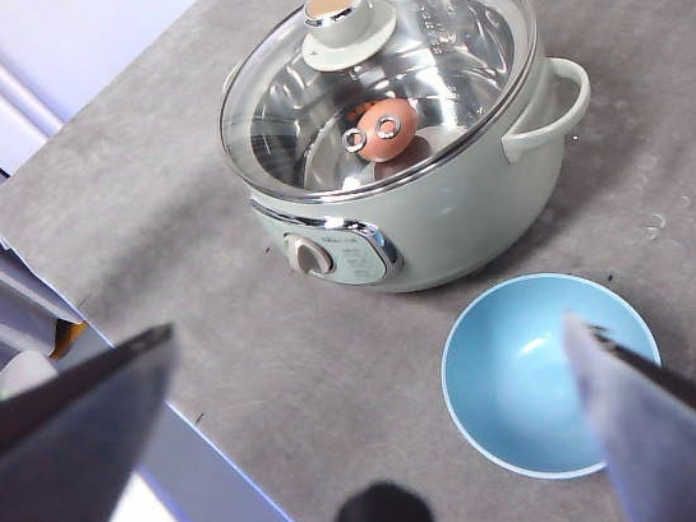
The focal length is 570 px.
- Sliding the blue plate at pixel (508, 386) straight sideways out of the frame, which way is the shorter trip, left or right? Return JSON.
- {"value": "right"}
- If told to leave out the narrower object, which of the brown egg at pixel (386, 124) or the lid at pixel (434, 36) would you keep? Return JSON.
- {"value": "the lid"}
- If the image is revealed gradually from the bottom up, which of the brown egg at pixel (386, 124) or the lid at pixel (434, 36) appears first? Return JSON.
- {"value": "the brown egg"}
